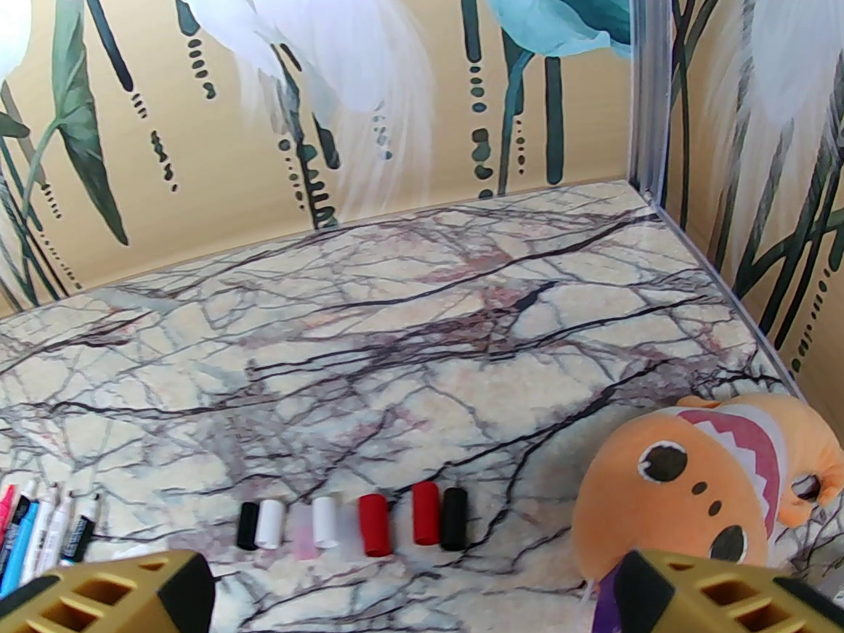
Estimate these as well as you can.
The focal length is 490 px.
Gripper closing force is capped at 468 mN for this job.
Query: How far forward is the orange plush toy at (711, 472), measured from the fingertips along where the gripper points? Roughly is fine.
Result: 7cm.
Query: Would the gripper have to move left or right to meet the orange plush toy at (711, 472)?
Result: Right.
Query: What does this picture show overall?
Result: A marble-patterned surface with a stuffed toy, a row of small cylinders and some pens, in front of a floral backdrop, with gold-coloured gripper parts at the bottom edge.
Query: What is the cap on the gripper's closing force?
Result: 468 mN
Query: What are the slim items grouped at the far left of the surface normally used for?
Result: They are normally used for writing or drawing.
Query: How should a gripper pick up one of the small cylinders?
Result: Grip gently across its sides.
